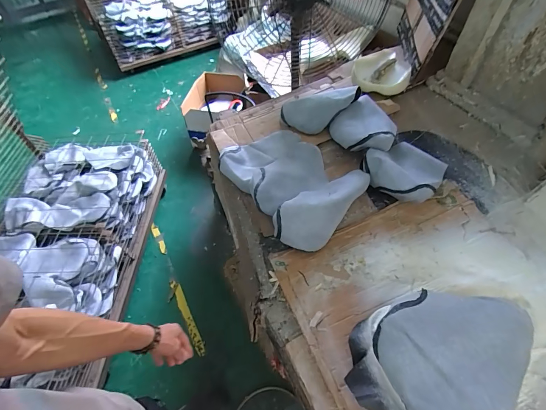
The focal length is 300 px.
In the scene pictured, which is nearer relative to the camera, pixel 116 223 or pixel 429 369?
pixel 429 369

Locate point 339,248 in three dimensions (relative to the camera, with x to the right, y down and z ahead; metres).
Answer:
(0.165, 0.107, 0.758)

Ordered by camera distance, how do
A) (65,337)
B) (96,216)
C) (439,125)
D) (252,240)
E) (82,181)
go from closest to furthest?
(65,337) → (252,240) → (439,125) → (96,216) → (82,181)

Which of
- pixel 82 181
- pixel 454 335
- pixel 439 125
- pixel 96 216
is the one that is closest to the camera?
pixel 454 335

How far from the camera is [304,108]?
3.169 ft

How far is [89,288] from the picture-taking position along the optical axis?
48.32 inches

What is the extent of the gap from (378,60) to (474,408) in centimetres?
106.1

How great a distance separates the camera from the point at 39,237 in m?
1.36

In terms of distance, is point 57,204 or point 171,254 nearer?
point 57,204

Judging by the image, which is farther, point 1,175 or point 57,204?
point 1,175

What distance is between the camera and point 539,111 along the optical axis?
2.815ft

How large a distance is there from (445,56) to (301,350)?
1.04m

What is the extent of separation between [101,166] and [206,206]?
588 mm

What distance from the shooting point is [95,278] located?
125.1 cm

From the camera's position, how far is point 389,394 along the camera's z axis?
52.5 cm

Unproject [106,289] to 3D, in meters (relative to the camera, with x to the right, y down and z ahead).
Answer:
(-0.700, 0.356, 1.281)

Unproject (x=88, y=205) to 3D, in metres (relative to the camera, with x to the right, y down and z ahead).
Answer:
(-0.846, 0.001, 1.386)

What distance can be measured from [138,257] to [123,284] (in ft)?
0.66

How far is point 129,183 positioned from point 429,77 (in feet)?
4.56

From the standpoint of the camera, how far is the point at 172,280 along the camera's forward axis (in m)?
1.57

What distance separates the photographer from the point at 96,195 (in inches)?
55.09

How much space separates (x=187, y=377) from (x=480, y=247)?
1.19 meters

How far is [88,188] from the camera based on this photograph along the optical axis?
56.94 inches
